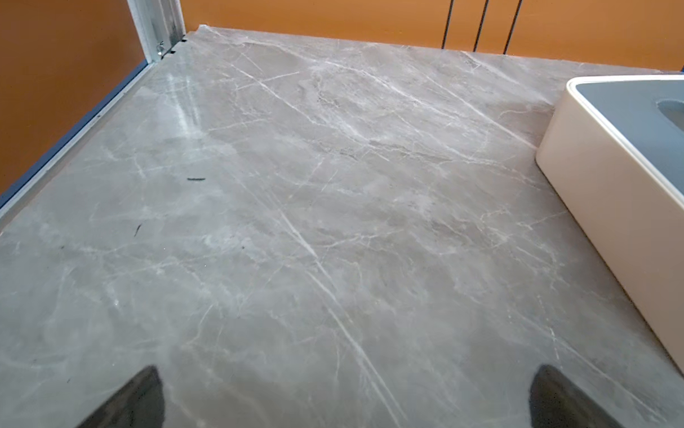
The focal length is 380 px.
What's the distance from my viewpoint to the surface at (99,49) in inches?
14.6
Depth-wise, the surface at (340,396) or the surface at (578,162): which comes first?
surface at (340,396)
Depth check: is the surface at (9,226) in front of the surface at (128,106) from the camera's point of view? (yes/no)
yes
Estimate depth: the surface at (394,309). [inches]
8.1
